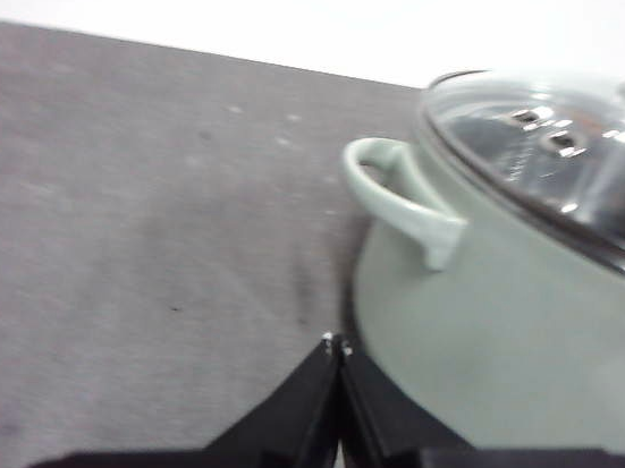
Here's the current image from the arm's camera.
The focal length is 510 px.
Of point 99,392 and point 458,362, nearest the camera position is point 458,362.
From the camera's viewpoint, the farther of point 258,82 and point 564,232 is point 258,82.
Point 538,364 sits 17.8 centimeters from the camera.
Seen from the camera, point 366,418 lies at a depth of 8.7 centimeters.
